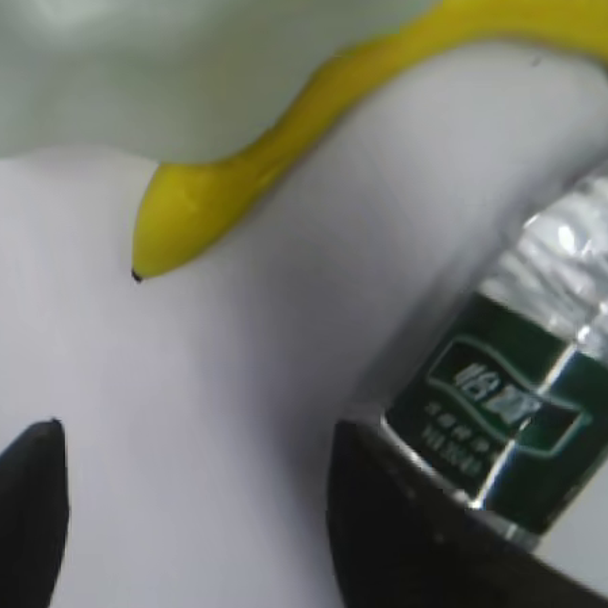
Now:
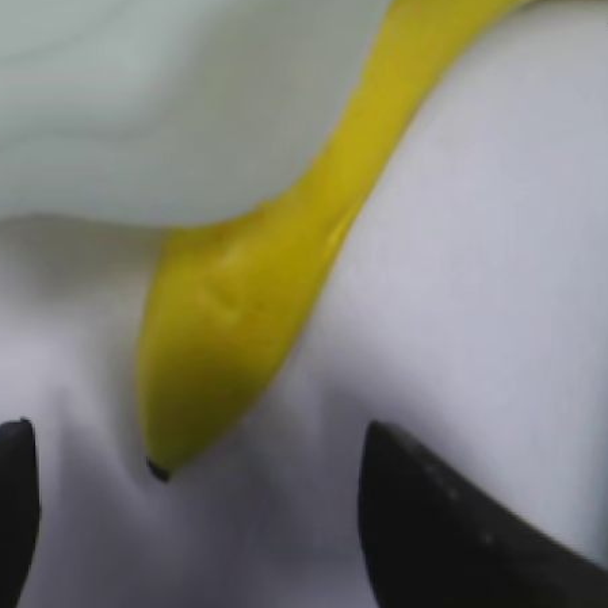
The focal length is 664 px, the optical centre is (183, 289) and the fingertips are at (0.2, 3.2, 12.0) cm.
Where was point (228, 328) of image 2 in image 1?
[190, 213]
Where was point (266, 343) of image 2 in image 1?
[210, 227]
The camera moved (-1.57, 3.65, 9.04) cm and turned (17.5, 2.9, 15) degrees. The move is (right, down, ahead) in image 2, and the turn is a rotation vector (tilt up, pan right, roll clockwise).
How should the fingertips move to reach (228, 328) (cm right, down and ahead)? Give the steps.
Match in image 1: (190, 213)
Lens distortion: small
Without the rotation = (190, 213) rotated by (-17.5, -2.9, -15) degrees = (163, 421)
Parallax in y = 421 − 328 = 93 px
Pixels from centre = 421 − 289 = 132 px
Depth = (focal length × move down − pixels from centre × move ahead) / parallax = (664 × 3.65 − 132 × 9.04) / 93 = (2423.6 − 1193.28) / 93 = 1230.32 / 93 = 13.2 cm
Right of the camera = (x − centre x) × depth / focal length = (228 − 183) × 13.2 / 664 = 0.9 cm
Down from the camera = (y − centre y) × depth / focal length = (328 − 289) × 13.2 / 664 = 0.8 cm
From the fingertips = (right, down, depth) − fingertips = (0.9, 0.8, 13.2) − (0.2, 3.2, 12.0) = (0.7, -2.4, 1.2) cm
Between the fingers? no
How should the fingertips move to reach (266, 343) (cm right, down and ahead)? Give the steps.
Match in image 1: (210, 227)
Lens distortion: small
Without the rotation = (210, 227) rotated by (-17.5, -2.9, -15) degrees = (186, 429)
Parallax in y = 429 − 343 = 86 px
Pixels from centre = 429 − 289 = 140 px
Depth = (focal length × move down − pixels from centre × move ahead) / parallax = (664 × 3.65 − 140 × 9.04) / 86 = (2423.6 − 1265.6) / 86 = 1158 / 86 = 13.5 cm
Right of the camera = (x − centre x) × depth / focal length = (266 − 183) × 13.5 / 664 = 1.7 cm
Down from the camera = (y − centre y) × depth / focal length = (343 − 289) × 13.5 / 664 = 1.1 cm
From the fingertips = (right, down, depth) − fingertips = (1.7, 1.1, 13.5) − (0.2, 3.2, 12.0) = (1.5, -2.1, 1.5) cm
Between the fingers? no
